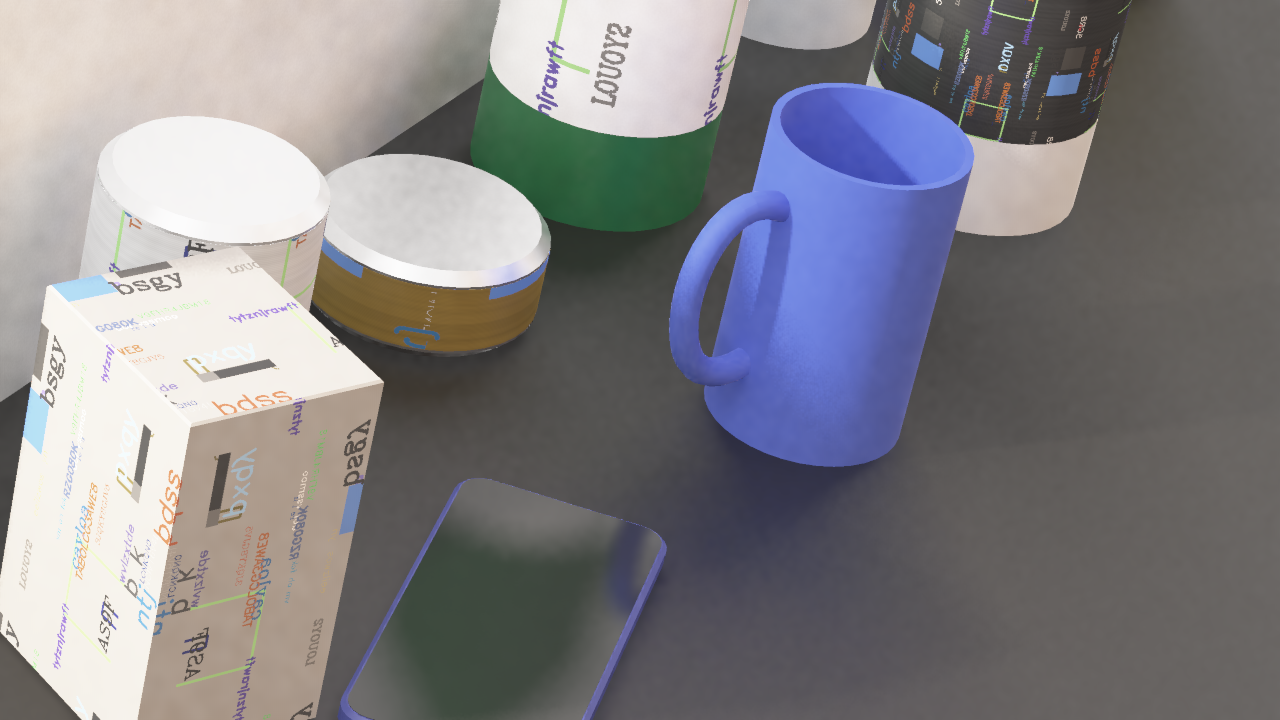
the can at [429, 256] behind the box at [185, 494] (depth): 0.27 metres.
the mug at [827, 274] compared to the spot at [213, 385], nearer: The spot at [213, 385].
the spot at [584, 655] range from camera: 1.54 metres.
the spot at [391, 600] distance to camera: 1.56 metres.
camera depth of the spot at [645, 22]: 1.74 metres.
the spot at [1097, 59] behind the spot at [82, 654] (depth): 0.35 metres.
